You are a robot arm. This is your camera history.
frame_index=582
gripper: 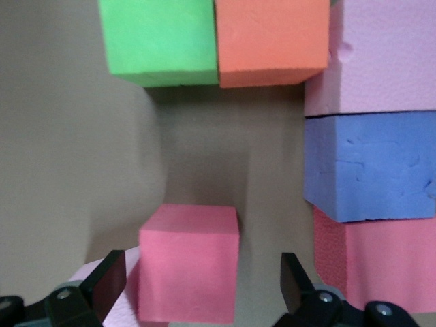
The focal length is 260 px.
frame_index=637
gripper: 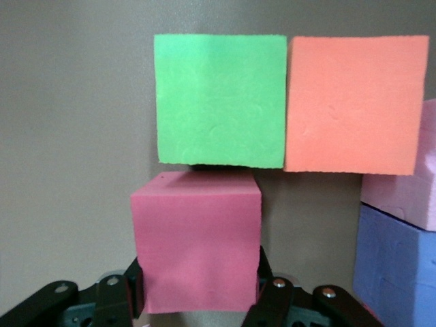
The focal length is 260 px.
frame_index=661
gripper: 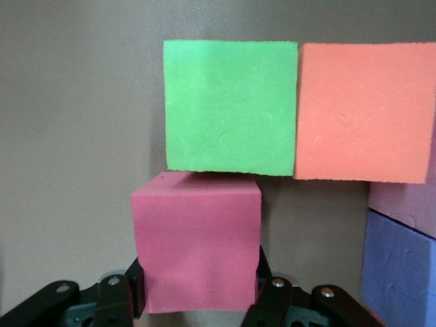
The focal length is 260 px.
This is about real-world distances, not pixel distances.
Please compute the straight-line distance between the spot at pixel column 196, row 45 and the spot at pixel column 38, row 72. 13.7 cm
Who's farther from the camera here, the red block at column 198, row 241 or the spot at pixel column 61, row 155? the spot at pixel column 61, row 155
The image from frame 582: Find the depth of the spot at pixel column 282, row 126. 20.4 cm
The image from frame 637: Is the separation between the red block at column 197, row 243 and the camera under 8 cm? no
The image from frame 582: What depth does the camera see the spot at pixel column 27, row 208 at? 21.5 cm
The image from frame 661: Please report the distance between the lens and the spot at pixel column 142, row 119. 18.2 cm
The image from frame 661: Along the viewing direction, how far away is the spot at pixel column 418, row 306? 12.7 cm
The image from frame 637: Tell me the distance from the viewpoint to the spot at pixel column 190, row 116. 12.0 cm
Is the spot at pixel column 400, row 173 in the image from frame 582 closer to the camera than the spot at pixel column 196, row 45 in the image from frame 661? no
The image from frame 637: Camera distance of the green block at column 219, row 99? 11.8 cm
